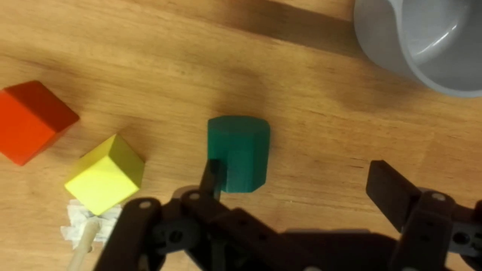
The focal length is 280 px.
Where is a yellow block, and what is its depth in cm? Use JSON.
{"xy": [104, 174], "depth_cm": 16.2}
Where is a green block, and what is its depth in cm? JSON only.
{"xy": [243, 146], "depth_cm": 15.5}
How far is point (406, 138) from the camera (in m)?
0.20
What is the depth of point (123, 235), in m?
0.09
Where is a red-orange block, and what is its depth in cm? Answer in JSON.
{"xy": [34, 120], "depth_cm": 14.7}
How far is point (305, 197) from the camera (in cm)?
21.4
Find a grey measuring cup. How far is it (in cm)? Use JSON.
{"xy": [380, 41], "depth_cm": 13.9}
